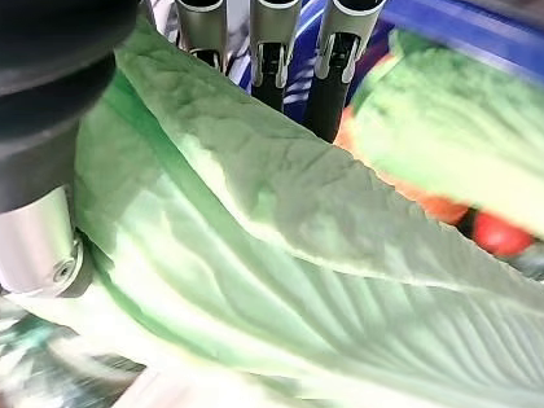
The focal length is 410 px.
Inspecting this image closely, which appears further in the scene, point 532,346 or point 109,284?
point 532,346

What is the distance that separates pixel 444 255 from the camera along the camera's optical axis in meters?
0.120

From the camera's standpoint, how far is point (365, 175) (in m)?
0.116

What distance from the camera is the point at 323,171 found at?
0.358ft

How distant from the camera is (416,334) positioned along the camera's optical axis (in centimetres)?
11.5

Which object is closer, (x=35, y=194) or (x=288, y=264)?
(x=35, y=194)

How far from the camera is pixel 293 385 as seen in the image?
0.110m

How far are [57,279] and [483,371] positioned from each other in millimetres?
115

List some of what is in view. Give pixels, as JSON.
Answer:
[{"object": "leaves", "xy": [338, 249]}]

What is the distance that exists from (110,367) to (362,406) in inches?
12.88

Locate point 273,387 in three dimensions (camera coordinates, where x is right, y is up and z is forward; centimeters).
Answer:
(0.0, -4.8, 10.9)

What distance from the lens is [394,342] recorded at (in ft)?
0.369

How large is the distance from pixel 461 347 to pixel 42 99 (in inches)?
4.65

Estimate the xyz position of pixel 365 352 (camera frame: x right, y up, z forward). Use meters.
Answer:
(0.024, -0.038, 0.110)

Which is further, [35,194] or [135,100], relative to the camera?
[135,100]

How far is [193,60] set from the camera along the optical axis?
11.1 centimetres

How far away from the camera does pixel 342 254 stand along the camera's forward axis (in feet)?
0.342

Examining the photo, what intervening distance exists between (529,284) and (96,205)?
0.129 m
